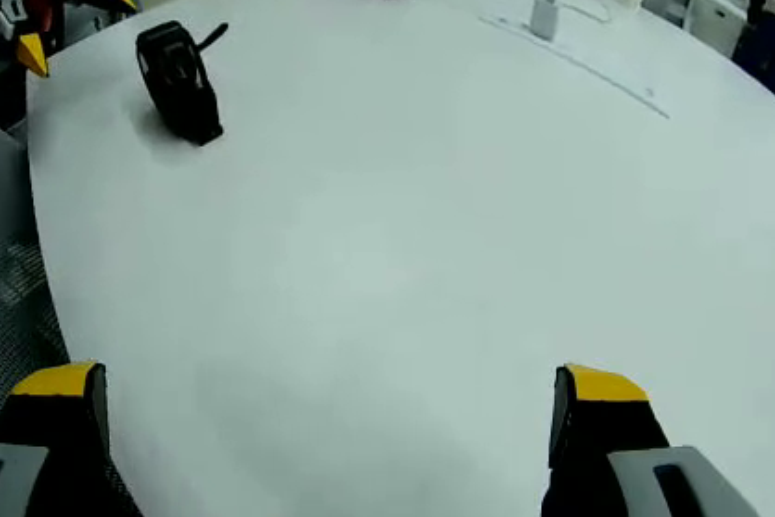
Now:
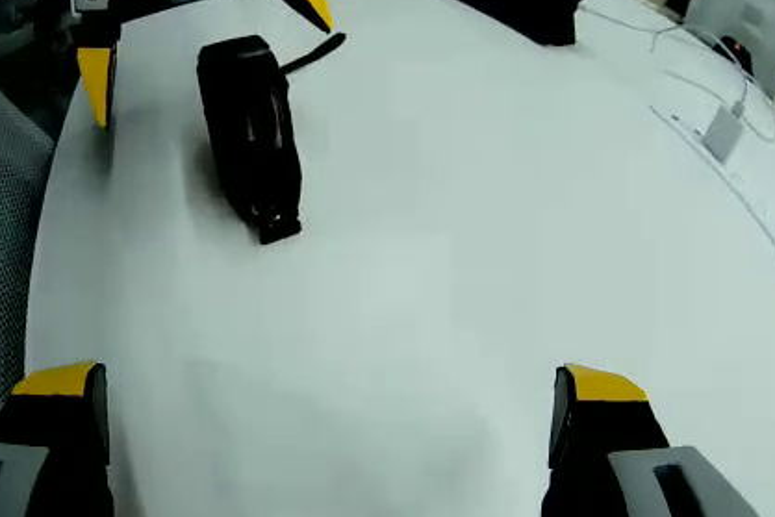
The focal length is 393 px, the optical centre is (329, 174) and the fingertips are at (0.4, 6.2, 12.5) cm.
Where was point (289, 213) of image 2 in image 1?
[213, 121]
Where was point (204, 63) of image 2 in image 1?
[141, 46]
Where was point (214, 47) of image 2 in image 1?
[146, 33]
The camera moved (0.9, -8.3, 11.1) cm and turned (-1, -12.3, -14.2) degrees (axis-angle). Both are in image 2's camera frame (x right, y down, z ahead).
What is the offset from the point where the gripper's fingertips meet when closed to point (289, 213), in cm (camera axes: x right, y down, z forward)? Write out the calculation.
Match in image 1: (213, 121)
Lens distortion: small
Corrected for the turn = (213, 121) rotated by (1, 12.3, 14.2) degrees = (316, 100)
Shift in y = 100 - 213 = -113 px
Pixels from centre = 100 - 174 = -74 px
Depth = (focal length × move down - pixels from centre × move ahead) / shift = (393 × (-8.3) - (-74) × 11.1) / (-113) = (-3261.9 - (-821.4)) / (-113) = -2440.5 / (-113) = 21.6 cm
Right of the camera = (x - centre x) × depth / focal length = (289 - 329) × 21.6 / 393 = -2.2 cm
Down from the camera = (y - centre y) × depth / focal length = (213 - 174) × 21.6 / 393 = 2.1 cm
Offset = (right, down, depth) - fingertips = (-2.2, 2.1, 21.6) - (0.4, 6.2, 12.5) = (-2.6, -4.1, 9.1) cm
Would the fingertips close on that exact spot? no
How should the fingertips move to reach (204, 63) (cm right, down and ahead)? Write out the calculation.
Match in image 1: (141, 46)
Lens distortion: too large to triangulate
Depth ≈ 19.7 cm
Right of the camera ≈ -6.7 cm
Down from the camera ≈ -5.9 cm
Offset = (right, down, depth) - fingertips = (-6.7, -5.9, 19.7) - (0.4, 6.2, 12.5) = (-7.1, -12.1, 7.2) cm
Would the fingertips close on that exact spot? no
